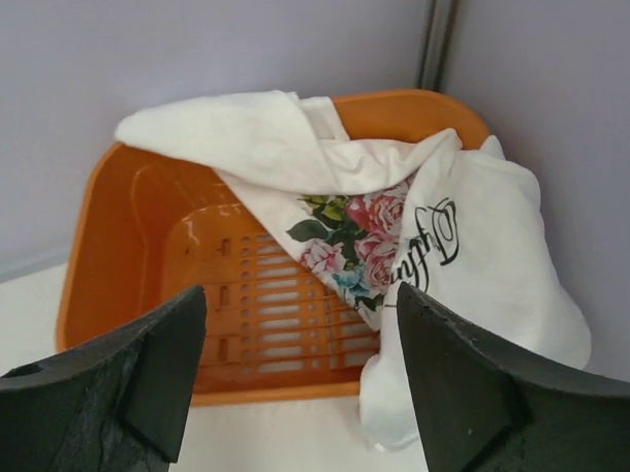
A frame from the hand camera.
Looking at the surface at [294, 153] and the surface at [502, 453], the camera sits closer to the surface at [502, 453].
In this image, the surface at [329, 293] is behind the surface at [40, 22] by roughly 0.151 m.
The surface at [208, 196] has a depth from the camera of 0.500 m.
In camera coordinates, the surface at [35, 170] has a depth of 0.429 m.
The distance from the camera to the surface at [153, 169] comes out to 0.434 m.
